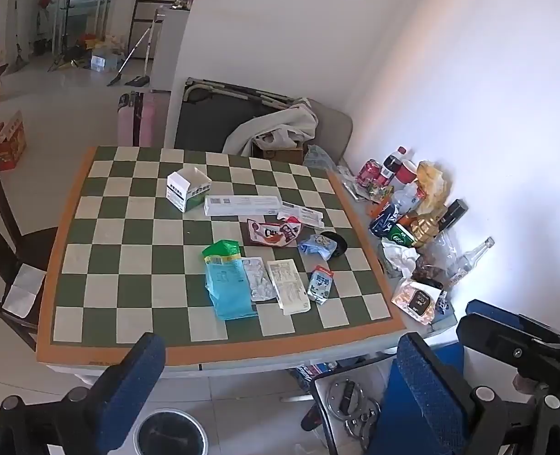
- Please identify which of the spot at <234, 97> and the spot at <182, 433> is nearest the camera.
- The spot at <182, 433>.
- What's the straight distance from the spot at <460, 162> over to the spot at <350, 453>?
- Approximately 105.7 cm.
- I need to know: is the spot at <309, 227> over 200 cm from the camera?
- No.
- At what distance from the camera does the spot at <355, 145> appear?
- Approximately 144.2 cm.
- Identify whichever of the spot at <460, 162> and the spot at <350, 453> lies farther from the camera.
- The spot at <460, 162>.
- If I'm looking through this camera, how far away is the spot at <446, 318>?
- Approximately 78.5 cm.
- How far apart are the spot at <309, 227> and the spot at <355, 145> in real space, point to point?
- Approximately 83.5 cm.
